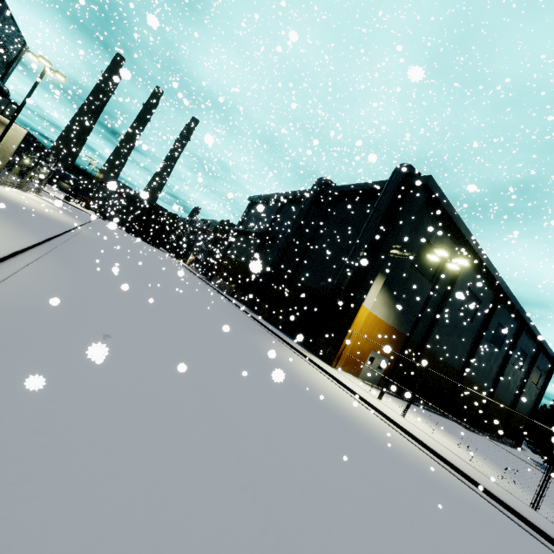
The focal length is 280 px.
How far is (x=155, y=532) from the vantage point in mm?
2739

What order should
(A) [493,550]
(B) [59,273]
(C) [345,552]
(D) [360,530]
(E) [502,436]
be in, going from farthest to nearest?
(E) [502,436]
(B) [59,273]
(A) [493,550]
(D) [360,530]
(C) [345,552]

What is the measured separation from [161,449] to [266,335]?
16362 mm

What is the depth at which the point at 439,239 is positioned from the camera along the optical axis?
79.1 ft

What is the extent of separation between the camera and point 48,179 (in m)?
36.2

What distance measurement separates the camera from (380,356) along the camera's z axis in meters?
23.4

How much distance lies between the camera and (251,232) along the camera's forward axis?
38.1 m

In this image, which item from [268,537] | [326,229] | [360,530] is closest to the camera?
[268,537]

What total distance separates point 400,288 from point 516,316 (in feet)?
80.4

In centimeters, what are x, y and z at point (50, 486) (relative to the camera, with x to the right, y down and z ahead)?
(-216, 199, 265)

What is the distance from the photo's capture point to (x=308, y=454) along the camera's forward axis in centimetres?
599

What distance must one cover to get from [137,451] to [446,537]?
6.37 meters

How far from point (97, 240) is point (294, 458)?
2367 cm

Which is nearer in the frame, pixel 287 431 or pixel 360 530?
pixel 360 530

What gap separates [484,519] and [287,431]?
20.8 feet

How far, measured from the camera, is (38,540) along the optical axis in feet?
7.28

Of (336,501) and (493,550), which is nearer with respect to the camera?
(336,501)

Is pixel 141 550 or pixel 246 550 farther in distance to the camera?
pixel 246 550

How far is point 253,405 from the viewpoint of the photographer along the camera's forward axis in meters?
6.96

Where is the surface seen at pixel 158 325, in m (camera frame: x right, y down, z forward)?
(-3.95, 1.61, 9.28)

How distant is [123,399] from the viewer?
14.7 ft

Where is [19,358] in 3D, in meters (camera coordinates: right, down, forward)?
(-3.84, 1.21, 4.16)

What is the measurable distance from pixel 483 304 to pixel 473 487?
26442 millimetres
